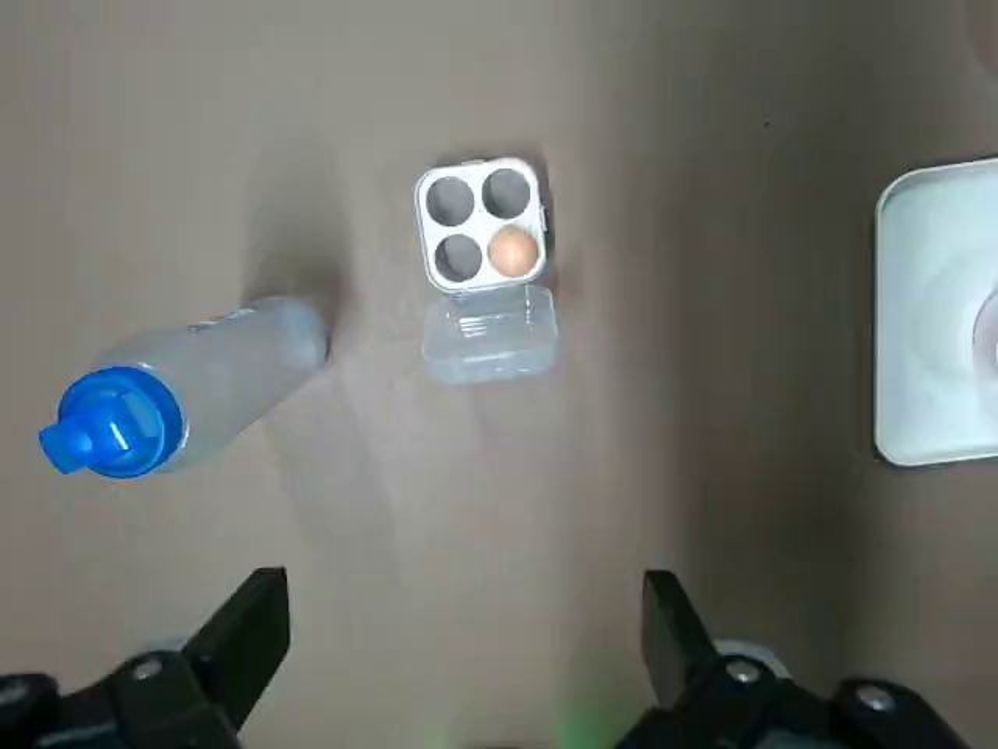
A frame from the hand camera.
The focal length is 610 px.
The along-axis distance from the fingertips to the brown egg at (x=515, y=253) works out to 34.4 centimeters.
Relative to the gripper, the bottle at (x=164, y=398) is on the left.
To line the gripper up with the brown egg at (x=515, y=253) in its own frame, it must move 11.1 centimeters up.
The distance separating the egg carton at (x=465, y=202) from the fingertips is 40.8 centimeters.
The TCP must translate sideways to align with the brown egg at (x=515, y=253), by 1.3 centimeters to the right.
The along-axis distance from the fingertips to the bottle at (x=164, y=398) works out to 17.5 centimeters.
In the gripper frame, the vertical correction needed to align with the bottle at (x=164, y=398) is 2.0 centimeters up.
